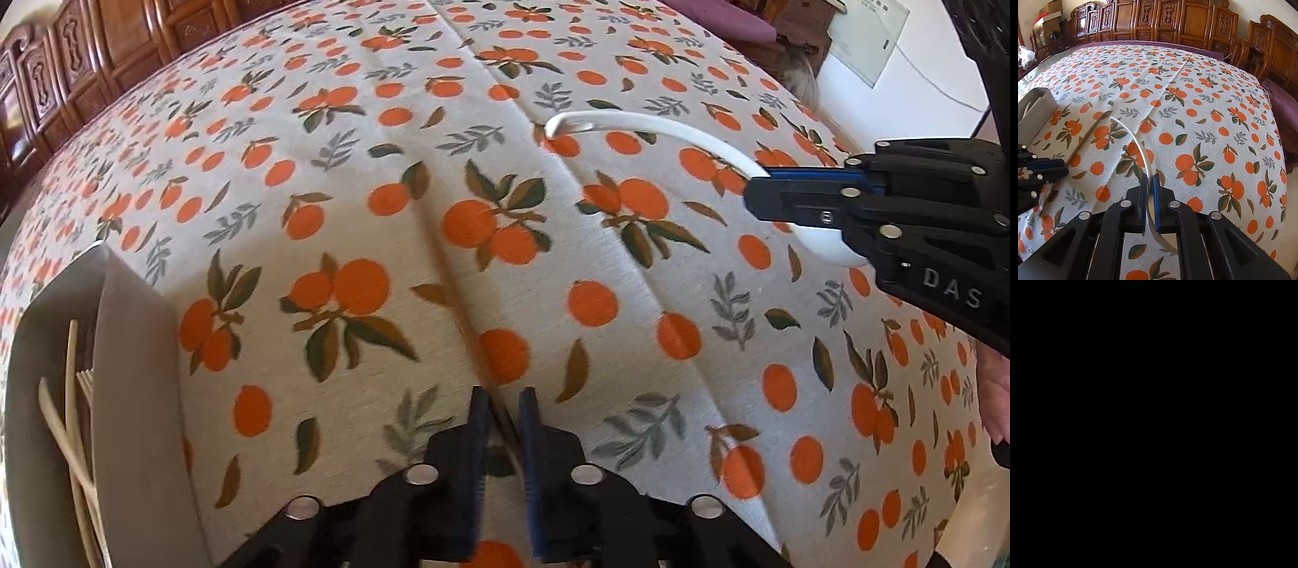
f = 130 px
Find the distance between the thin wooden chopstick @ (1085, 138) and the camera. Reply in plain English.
In camera coordinates, the thin wooden chopstick @ (1085, 138) has a depth of 193 millimetres.
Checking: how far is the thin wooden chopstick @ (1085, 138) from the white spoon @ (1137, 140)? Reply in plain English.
The distance of the thin wooden chopstick @ (1085, 138) from the white spoon @ (1137, 140) is about 89 millimetres.
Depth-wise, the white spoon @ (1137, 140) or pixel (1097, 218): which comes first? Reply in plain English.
Between the white spoon @ (1137, 140) and pixel (1097, 218), the one that comes first in depth is pixel (1097, 218).
